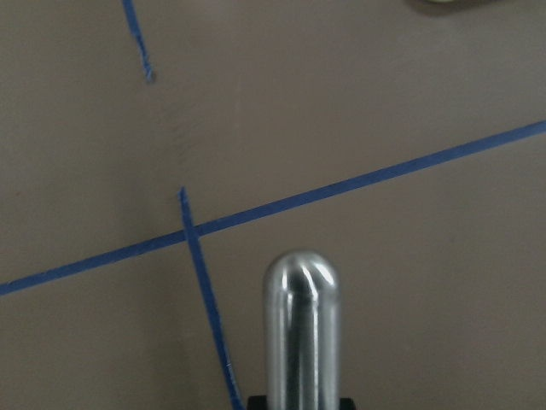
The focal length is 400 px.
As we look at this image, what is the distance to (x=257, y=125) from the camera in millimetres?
349

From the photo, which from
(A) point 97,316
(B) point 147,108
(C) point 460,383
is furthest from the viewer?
(B) point 147,108

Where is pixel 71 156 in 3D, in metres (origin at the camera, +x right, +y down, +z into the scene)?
(-0.183, -0.046, 0.360)

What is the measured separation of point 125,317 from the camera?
1.085ft

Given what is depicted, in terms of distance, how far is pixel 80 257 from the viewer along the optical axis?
34.3cm

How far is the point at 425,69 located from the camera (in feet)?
1.135

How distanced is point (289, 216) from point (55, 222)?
20.8cm

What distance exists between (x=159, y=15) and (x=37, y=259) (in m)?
0.249

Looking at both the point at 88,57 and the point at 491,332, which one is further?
the point at 88,57

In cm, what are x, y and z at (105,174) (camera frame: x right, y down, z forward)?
(-15.0, -2.9, 35.4)

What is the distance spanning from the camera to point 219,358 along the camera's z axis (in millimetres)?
318

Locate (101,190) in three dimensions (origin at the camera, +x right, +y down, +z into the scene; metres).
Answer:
(-0.153, -0.015, 0.352)

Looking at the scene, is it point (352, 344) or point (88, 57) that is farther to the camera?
point (88, 57)

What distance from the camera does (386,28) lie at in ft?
1.166

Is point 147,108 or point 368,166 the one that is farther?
point 147,108

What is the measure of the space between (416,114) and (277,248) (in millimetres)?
165

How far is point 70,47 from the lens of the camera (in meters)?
0.380

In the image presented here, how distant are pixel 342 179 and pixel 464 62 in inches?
5.87

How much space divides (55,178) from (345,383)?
0.305m

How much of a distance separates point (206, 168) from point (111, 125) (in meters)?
0.099

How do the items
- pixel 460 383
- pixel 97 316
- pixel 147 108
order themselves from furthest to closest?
pixel 147 108 → pixel 97 316 → pixel 460 383

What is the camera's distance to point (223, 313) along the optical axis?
1.064 feet

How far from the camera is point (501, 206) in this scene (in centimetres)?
32.0
